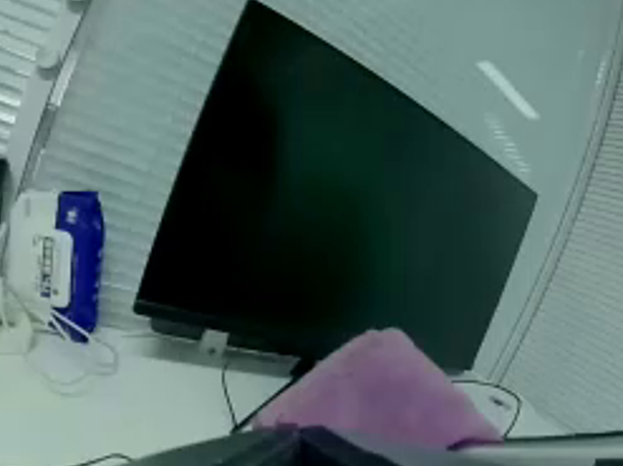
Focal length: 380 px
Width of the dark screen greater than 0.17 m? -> Yes.
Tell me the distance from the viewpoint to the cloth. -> 0.155 m.
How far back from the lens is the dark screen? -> 0.470 m.
